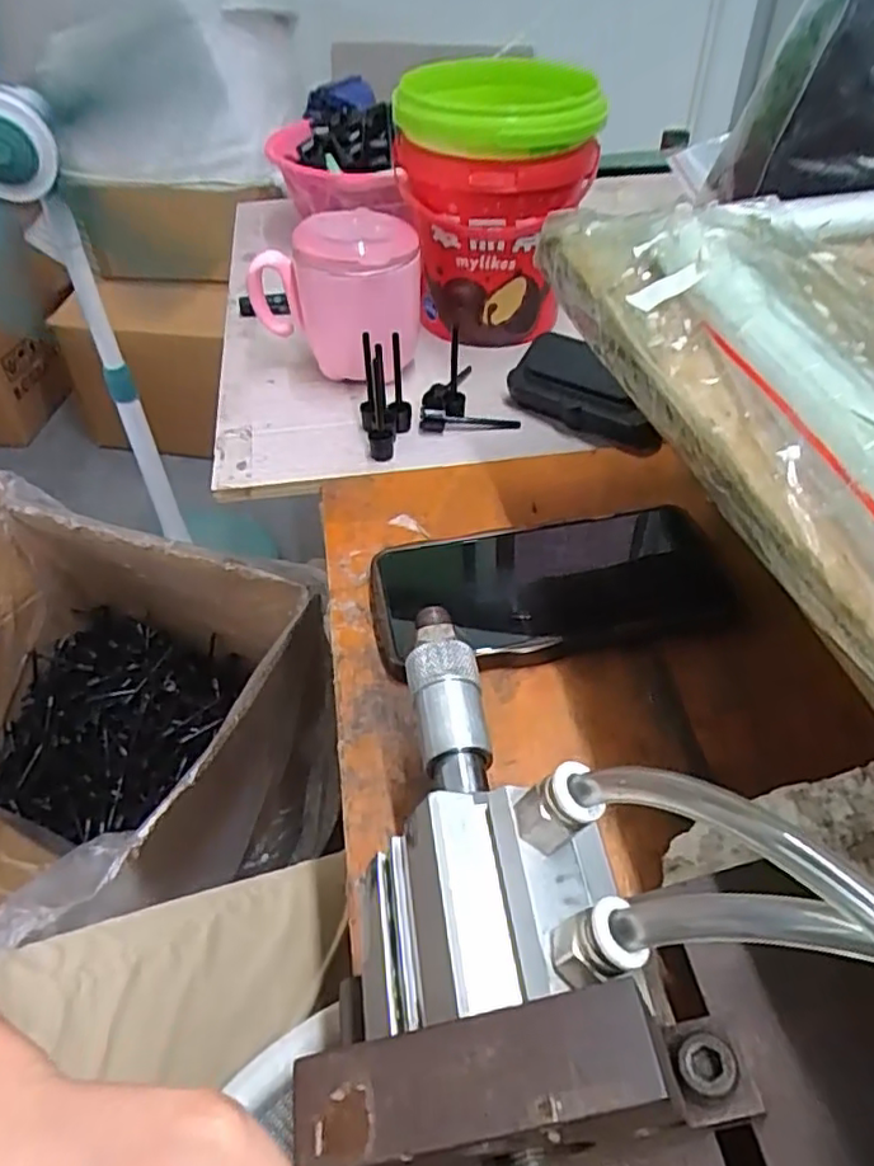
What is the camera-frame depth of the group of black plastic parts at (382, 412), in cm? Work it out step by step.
Edge pixels: (392, 336), (392, 458)
Actual size across the view ≈ 7.4 cm
Size in pixels = 458 − 336 = 122 px
Focal length ≈ 730 px
Distance = focal length × actual size / size in pixels = 730 × 7.4 / 122 = 44.3 cm
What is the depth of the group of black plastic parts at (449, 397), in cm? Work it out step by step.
Edge pixels: (456, 328), (456, 430)
Actual size across the view ≈ 6.4 cm
Size in pixels = 430 − 328 = 102 px
Distance = focal length × actual size / size in pixels = 730 × 6.4 / 102 = 45.8 cm
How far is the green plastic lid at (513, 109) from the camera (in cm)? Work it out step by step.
Edge pixels: (391, 108), (609, 108)
Actual size across the view ≈ 13.7 cm
Size in pixels = 609 − 391 = 218 px
Distance = focal length × actual size / size in pixels = 730 × 13.7 / 218 = 45.9 cm
